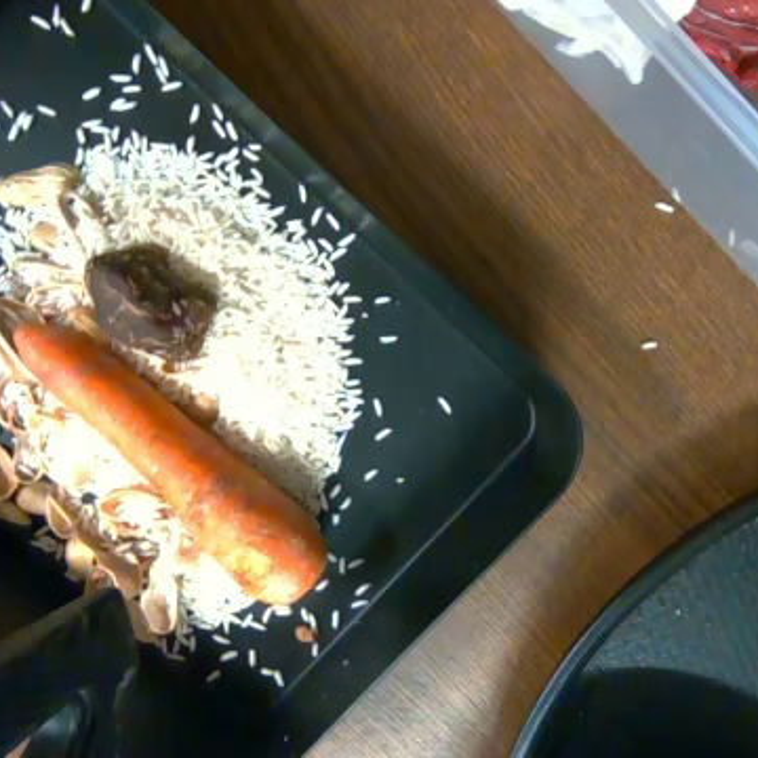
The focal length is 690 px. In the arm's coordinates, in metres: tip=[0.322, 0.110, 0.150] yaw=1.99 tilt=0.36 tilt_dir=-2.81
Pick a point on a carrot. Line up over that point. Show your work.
Carrot: at (251, 527)
Spot straight below the gripper: (457, 433)
Offset right in the image ≈ -0.066 m
Offset up in the image ≈ -0.026 m
Image right, in the arm's axes = (cos(yaw), sin(yaw)) = (cos(1.99), sin(1.99)) = (-0.407, 0.913)
Image up, in the arm's axes = (-sin(yaw), cos(yaw)) = (-0.913, -0.407)
Move = offset right × image right + offset up × image up = -0.066 × (-0.407, 0.913) + (-0.026) × (-0.913, -0.407) = (0.051, -0.050) m
Target = tip + move = (0.322, 0.110) + (0.051, -0.050) = (0.373, 0.060) m
Length of the move = √(0.051² + (-0.050)²) = 0.071 m
Lined up before the move (within 0.02 m)? 0.071 ≥ 0.02, so no
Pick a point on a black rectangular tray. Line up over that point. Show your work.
Black rectangular tray: at (476, 464)
Spot straight below the gripper: (457, 433)
Offset right in the image ≈ 0.008 m
Offset up in the image ≈ -0.012 m
Image right, in the arm's axes = (cos(yaw), sin(yaw)) = (cos(1.99), sin(1.99)) = (-0.407, 0.913)
Image up, in the arm's axes = (-sin(yaw), cos(yaw)) = (-0.913, -0.407)
Move = offset right × image right + offset up × image up = 0.008 × (-0.407, 0.913) + (-0.012) × (-0.913, -0.407) = (0.008, 0.012) m
Target = tip + move = (0.322, 0.110) + (0.008, 0.012) = (0.330, 0.122) m
Length of the move = √(0.008² + 0.012²) = 0.014 m
Lined up before the move (within 0.02 m)? 0.014 < 0.02, so yes
